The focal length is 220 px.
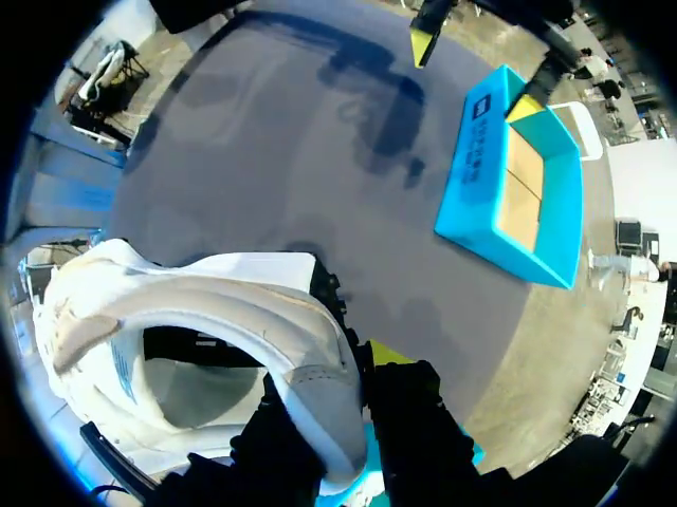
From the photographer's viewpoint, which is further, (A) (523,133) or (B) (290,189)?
(A) (523,133)

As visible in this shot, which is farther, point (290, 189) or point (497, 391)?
point (497, 391)

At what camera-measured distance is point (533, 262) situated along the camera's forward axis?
252 millimetres

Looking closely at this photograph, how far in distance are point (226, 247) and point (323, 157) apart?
0.673ft

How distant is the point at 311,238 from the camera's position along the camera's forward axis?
32.8 centimetres

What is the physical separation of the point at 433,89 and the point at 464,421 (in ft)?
2.670

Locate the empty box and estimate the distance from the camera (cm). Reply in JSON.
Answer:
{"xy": [508, 189], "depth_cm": 38.4}

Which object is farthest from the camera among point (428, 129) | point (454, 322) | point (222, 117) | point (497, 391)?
point (497, 391)

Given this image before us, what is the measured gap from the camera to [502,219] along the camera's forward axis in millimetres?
385

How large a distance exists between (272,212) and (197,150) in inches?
7.54

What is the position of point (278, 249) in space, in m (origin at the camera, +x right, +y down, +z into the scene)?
(-0.111, -0.015, 0.320)

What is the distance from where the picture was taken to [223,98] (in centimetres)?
27.7

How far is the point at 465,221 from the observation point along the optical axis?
0.279m

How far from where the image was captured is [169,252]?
0.935ft

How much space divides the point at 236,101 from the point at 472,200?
1.400ft

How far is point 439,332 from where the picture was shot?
1.251ft

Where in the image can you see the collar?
[307, 385]

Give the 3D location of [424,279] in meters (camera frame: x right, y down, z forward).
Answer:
(0.122, 0.033, 0.366)

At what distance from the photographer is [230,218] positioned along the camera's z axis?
0.303m
